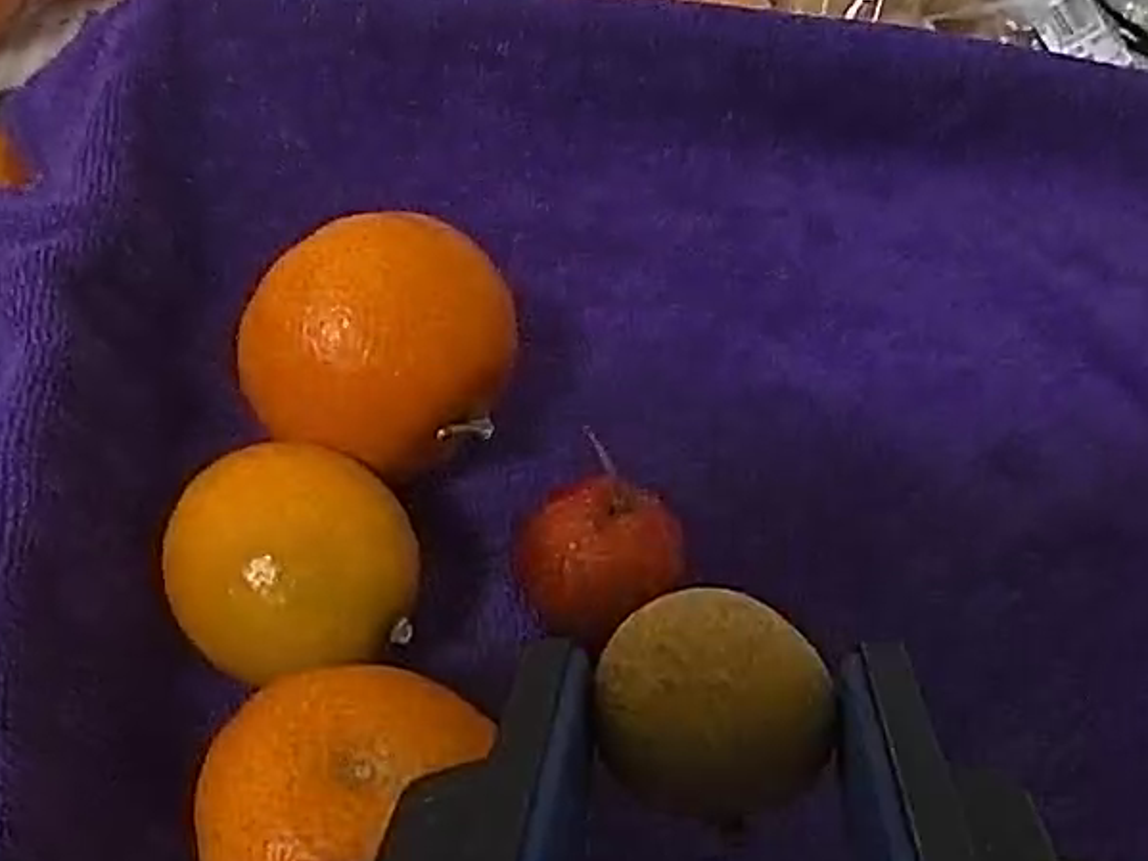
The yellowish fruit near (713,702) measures 2.5 cm across.
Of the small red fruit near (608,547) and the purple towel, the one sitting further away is the purple towel.
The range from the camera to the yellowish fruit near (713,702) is 11.4 cm.
